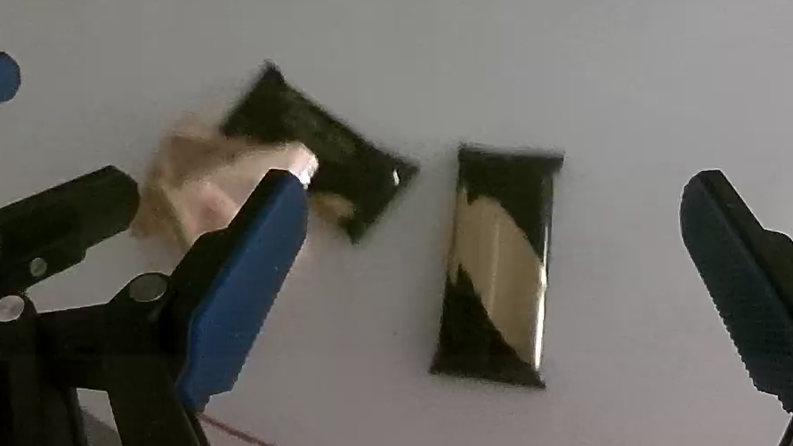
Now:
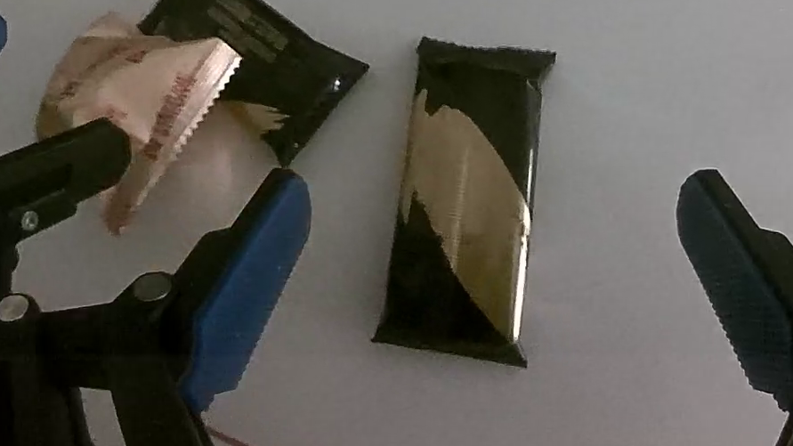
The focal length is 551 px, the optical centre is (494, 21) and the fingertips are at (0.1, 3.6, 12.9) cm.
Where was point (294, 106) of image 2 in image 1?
[362, 198]
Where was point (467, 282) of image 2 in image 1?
[501, 327]
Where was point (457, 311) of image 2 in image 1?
[493, 348]
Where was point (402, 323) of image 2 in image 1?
[451, 359]
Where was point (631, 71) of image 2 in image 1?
[623, 165]
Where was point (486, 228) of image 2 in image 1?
[514, 286]
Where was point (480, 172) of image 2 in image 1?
[508, 245]
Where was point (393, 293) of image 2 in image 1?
[444, 337]
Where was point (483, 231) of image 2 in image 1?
[512, 289]
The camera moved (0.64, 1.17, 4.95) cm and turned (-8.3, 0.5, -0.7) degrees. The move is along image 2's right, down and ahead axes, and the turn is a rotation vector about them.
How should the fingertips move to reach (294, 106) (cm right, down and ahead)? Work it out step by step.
Match in image 1: (362, 198)
Lens distortion: small
Without the rotation = (362, 198) rotated by (8.3, -0.5, 0.7) degrees = (360, 112)
Shift in x = 360 − 294 = 66 px
Pixels from centre = 360 − 494 = -134 px
Depth = (focal length × move right − pixels from centre × move ahead) ÷ shift = (551 × 0.64 − (-134) × 4.95) ÷ 66 = (352.64 − (-663.3)) ÷ 66 = 1015.94 ÷ 66 = 15.4 cm
Right of the camera ≈ -6.0 cm
Down from the camera ≈ 2.5 cm
Offset = (right, down, depth) − fingertips = (-6.0, 2.5, 15.4) − (0.1, 3.6, 12.9) = (-6.1, -1.1, 2.5) cm
If I closed now, would that point be between the fingertips? no
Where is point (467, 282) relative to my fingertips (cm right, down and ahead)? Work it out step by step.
Match in image 1: (501, 327)
Lens distortion: too large to triangulate
Estimated depth ≈ 12.6 cm
Right of the camera ≈ -0.7 cm
Down from the camera ≈ 6.5 cm
Offset = (right, down, depth) − fingertips = (-0.7, 6.5, 12.6) − (0.1, 3.6, 12.9) = (-0.8, 2.9, -0.3) cm
If I closed now, would that point be between the fingertips? no
